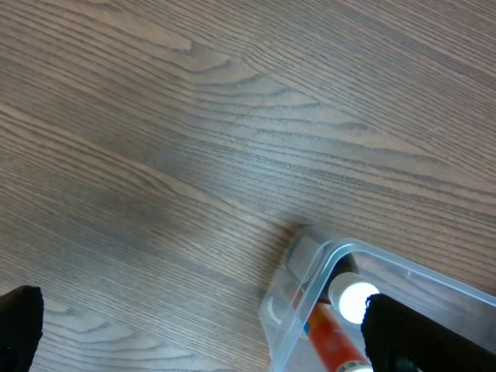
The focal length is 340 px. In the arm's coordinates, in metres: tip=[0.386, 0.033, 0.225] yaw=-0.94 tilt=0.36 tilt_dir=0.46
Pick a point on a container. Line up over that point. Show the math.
Container: pixel (488, 320)
Spot straight below the gripper: (186, 196)
Error right in the image ~ 0.325 m
Error up in the image ~ -0.133 m
Image right, in the arm's axes = (cos(yaw), sin(yaw)) = (cos(-0.94), sin(-0.94)) = (0.590, -0.808)
Image up, in the arm's axes = (-sin(yaw), cos(yaw)) = (0.808, 0.590)
Move = error right * image right + error up * image up = 0.325 * (0.590, -0.808) + (-0.133) * (0.808, 0.590) = (0.084, -0.341) m
Goal = tip + move = (0.386, 0.033) + (0.084, -0.341) = (0.470, -0.308) m
Distance to move = sqrt(0.084**2 + (-0.341)**2) = 0.351 m
Lined up before moving (within 0.02 m)? 0.351 >= 0.02, so no
